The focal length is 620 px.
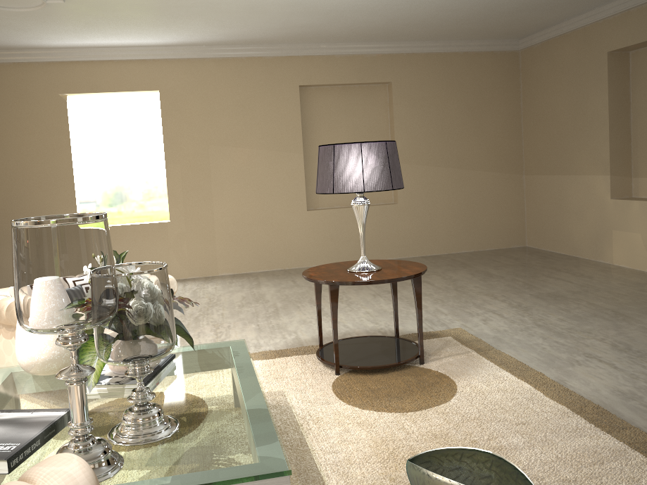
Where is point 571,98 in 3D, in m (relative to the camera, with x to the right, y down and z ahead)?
(2.47, -1.44, 6.20)

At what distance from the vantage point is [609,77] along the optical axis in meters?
5.65

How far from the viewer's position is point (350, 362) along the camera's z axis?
326 centimetres

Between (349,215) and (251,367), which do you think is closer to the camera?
(251,367)

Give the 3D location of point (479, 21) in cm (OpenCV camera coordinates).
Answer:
(149, -212, 592)

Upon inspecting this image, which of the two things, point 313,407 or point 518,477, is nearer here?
point 518,477

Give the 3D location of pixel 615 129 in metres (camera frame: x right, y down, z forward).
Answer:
(2.68, -1.03, 5.72)

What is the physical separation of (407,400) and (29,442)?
160 centimetres

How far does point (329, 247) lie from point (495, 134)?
2.31m

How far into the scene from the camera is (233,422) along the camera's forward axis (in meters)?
6.22

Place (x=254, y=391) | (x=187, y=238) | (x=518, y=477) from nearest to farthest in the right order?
(x=518, y=477) < (x=254, y=391) < (x=187, y=238)

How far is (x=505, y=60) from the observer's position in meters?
7.01

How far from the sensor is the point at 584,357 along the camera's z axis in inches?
130

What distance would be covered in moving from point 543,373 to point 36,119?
5201 mm

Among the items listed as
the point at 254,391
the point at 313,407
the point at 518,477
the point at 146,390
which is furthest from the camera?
the point at 254,391

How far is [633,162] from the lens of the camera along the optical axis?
5.76 m

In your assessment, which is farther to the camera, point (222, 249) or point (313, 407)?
point (222, 249)

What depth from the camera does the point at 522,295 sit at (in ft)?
15.8

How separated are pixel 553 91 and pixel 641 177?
135 centimetres

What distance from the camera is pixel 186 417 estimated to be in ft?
21.2

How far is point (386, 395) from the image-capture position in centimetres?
291

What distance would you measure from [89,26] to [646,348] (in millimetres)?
4746

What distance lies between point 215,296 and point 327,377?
2497 millimetres
